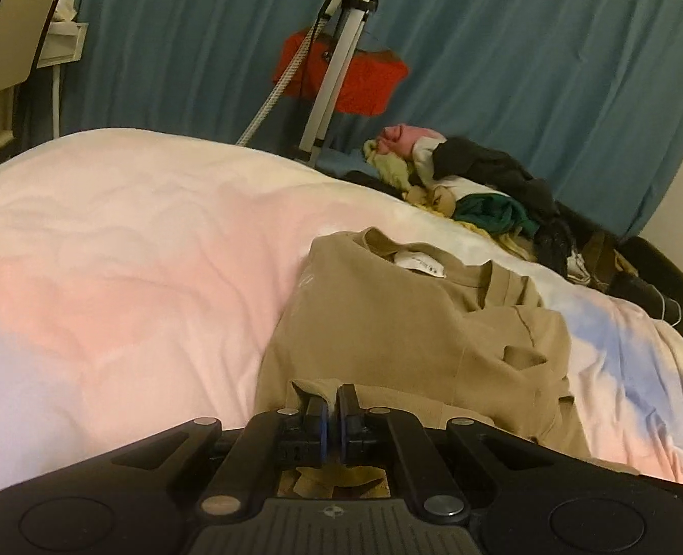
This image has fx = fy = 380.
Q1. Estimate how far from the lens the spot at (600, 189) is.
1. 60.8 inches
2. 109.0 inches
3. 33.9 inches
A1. 1.

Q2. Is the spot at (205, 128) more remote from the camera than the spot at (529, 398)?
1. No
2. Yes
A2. 2.

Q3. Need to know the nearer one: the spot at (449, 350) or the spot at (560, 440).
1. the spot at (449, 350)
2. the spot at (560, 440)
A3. 1.

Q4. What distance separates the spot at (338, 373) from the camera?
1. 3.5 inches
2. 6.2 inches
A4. 2.

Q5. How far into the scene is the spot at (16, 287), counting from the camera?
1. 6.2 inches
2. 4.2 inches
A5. 1.

